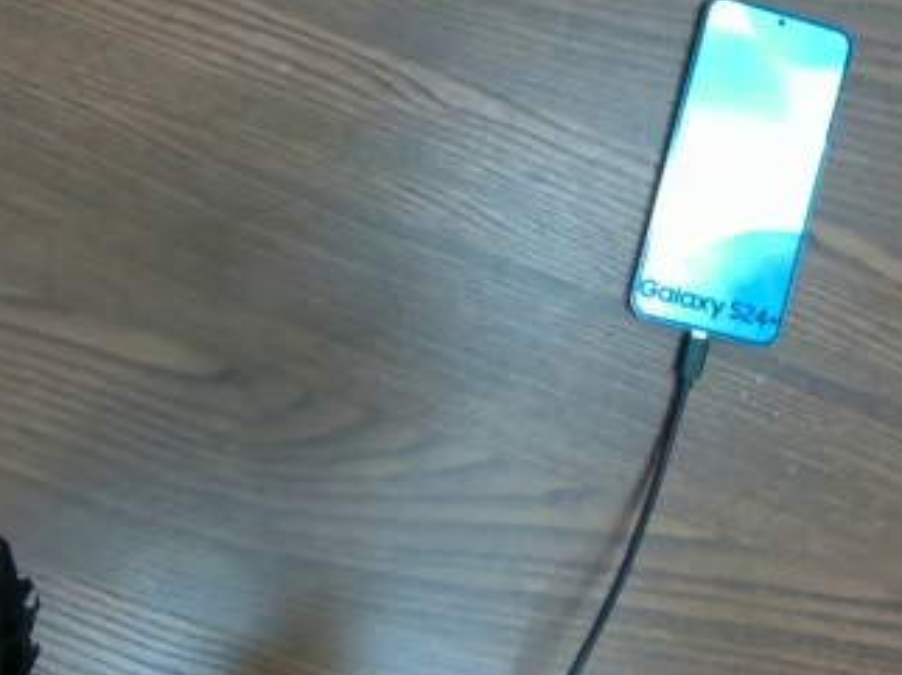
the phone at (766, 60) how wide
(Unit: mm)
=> 74 mm
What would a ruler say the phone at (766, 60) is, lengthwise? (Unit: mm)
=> 154 mm
